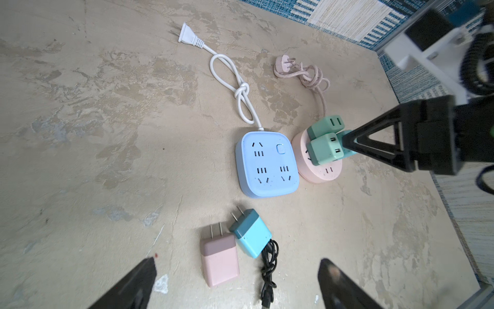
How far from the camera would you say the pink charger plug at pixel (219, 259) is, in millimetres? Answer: 205
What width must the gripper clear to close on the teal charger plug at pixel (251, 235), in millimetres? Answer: 41
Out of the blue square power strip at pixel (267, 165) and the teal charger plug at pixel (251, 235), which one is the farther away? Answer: blue square power strip
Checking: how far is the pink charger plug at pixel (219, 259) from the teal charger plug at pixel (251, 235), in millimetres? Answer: 49
